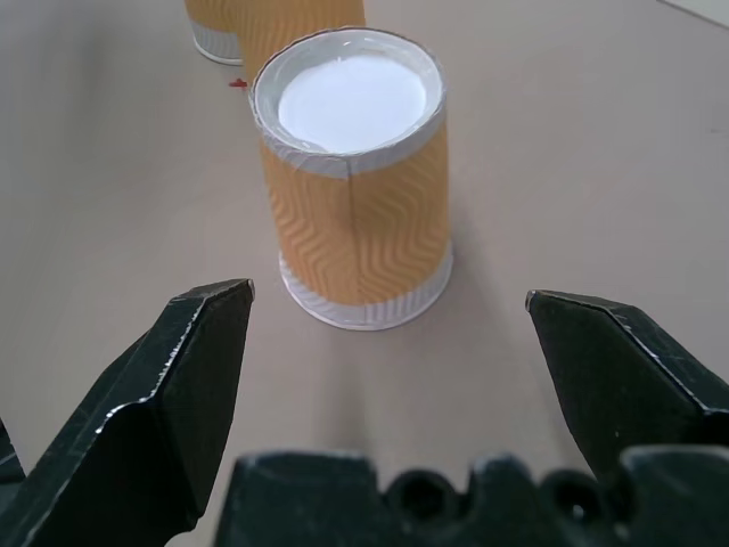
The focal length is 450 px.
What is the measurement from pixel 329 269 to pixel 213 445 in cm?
7.9

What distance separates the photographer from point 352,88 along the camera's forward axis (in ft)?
0.42

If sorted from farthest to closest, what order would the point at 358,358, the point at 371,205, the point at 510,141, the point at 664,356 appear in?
the point at 510,141
the point at 358,358
the point at 371,205
the point at 664,356

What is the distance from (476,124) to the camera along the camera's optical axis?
0.743 ft

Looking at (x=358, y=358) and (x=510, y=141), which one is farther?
(x=510, y=141)

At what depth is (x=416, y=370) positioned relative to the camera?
0.533ft

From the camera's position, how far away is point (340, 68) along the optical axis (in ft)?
0.44

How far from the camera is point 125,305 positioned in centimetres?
18.6

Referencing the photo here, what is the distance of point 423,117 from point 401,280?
56 mm

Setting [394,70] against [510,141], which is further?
[510,141]

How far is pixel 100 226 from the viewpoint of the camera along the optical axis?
21.0cm

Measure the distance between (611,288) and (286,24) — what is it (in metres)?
0.17

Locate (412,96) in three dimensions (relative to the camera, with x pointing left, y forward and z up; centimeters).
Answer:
(-1.5, 12.3, 4.8)

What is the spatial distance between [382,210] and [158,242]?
12.5 cm

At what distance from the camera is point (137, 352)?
64 mm

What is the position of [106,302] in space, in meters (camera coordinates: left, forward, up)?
(0.106, 0.188, -0.012)

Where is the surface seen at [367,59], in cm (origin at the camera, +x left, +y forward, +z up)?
(-0.3, 13.5, 6.4)

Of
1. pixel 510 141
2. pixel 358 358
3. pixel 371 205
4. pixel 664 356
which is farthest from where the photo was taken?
pixel 510 141

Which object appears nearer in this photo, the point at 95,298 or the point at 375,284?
the point at 375,284

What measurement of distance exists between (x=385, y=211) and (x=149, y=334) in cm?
7.5

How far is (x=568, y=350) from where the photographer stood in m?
0.09

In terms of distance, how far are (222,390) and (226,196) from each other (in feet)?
0.50

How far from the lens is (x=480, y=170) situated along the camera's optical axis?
0.687 ft
